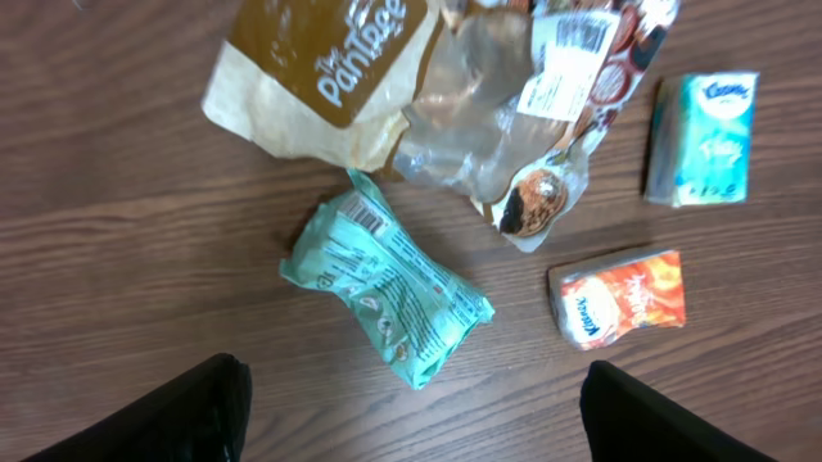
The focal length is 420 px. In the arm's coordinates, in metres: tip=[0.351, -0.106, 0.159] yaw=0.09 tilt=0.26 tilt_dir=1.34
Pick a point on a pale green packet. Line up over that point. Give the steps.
Pale green packet: at (418, 308)
Spot straight below the gripper: (389, 239)
Offset right in the picture ≈ 0.016 m
Offset up in the picture ≈ -0.042 m
Picture right, in the arm's axes = (cos(yaw), sin(yaw)) = (cos(0.09), sin(0.09)) = (0.996, 0.090)
Picture up, in the arm's axes = (-sin(yaw), cos(yaw)) = (-0.090, 0.996)
Move = offset right × picture right + offset up × picture up = 0.016 × (0.996, 0.090) + (-0.042) × (-0.090, 0.996) = (0.020, -0.040) m
New position = tip + move = (0.351, -0.106) + (0.020, -0.040) = (0.371, -0.146) m
Distance to move = √(0.020² + (-0.040)²) = 0.045 m
Lined up before the move (within 0.02 m)? 0.045 ≥ 0.02, so no
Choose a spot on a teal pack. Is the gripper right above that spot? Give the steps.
Teal pack: at (703, 116)
Spot straight below the gripper: (389, 239)
Offset right in the picture ≈ 0.173 m
Offset up in the picture ≈ 0.071 m
Picture right, in the arm's axes = (cos(yaw), sin(yaw)) = (cos(0.09), sin(0.09)) = (0.996, 0.090)
Picture up, in the arm's axes = (-sin(yaw), cos(yaw)) = (-0.090, 0.996)
Move = offset right × picture right + offset up × picture up = 0.173 × (0.996, 0.090) + 0.071 × (-0.090, 0.996) = (0.166, 0.086) m
New position = tip + move = (0.351, -0.106) + (0.166, 0.086) = (0.517, -0.020) m
Distance to move = √(0.166² + 0.086²) = 0.187 m
Lined up (within 0.02 m)? 0.187 ≥ 0.02, so no
